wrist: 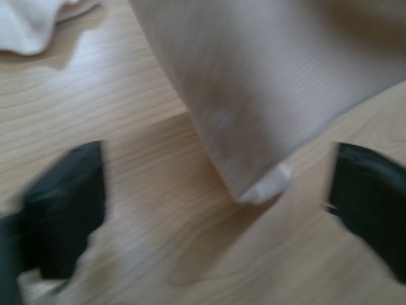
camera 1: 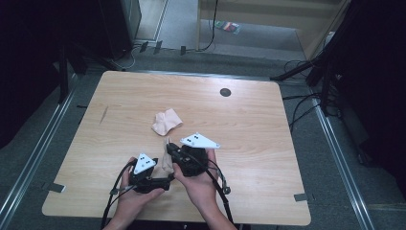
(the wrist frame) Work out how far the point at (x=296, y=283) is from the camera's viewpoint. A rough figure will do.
12 cm
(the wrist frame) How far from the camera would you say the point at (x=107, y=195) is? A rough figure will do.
9 cm
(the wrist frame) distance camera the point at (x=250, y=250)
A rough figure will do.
12 cm
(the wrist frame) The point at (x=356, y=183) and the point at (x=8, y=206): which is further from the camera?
the point at (x=8, y=206)
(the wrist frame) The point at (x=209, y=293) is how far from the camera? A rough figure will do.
11 cm
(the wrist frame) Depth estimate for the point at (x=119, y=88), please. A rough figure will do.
16 cm
